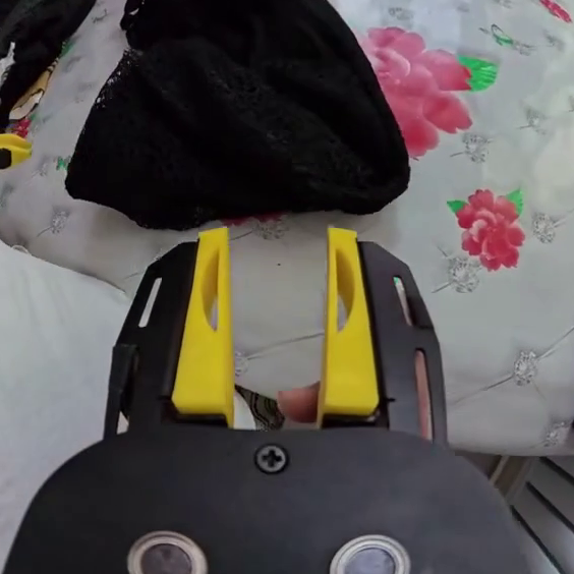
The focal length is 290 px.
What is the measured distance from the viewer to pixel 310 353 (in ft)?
0.929

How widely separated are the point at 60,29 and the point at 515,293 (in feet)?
3.044

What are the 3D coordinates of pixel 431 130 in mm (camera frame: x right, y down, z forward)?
(174, -175, 280)

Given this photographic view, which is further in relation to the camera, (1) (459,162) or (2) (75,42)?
(2) (75,42)

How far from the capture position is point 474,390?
0.858 ft

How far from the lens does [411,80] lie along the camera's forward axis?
284 mm

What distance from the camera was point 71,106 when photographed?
353 millimetres

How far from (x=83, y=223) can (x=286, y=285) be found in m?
0.295

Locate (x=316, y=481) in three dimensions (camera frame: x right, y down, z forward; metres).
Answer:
(0.006, 0.037, 0.048)

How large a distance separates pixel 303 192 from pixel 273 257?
0.077 m

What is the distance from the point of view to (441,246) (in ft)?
0.901

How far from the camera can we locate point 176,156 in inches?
9.57

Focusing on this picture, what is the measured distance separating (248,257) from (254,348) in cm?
9.4

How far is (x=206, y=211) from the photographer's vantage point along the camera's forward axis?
28.4cm

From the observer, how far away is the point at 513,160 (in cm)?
26.4

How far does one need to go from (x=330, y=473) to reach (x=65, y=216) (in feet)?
1.502

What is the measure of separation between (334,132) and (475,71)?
25.9 centimetres

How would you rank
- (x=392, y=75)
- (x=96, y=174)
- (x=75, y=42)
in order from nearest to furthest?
(x=96, y=174) → (x=392, y=75) → (x=75, y=42)

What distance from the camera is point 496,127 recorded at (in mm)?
267

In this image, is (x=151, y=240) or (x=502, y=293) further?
(x=151, y=240)

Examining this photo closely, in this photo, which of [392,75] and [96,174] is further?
[392,75]

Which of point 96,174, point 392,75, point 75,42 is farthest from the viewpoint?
point 75,42

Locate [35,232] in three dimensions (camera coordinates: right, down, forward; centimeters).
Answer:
(-40.3, -7.2, 34.2)
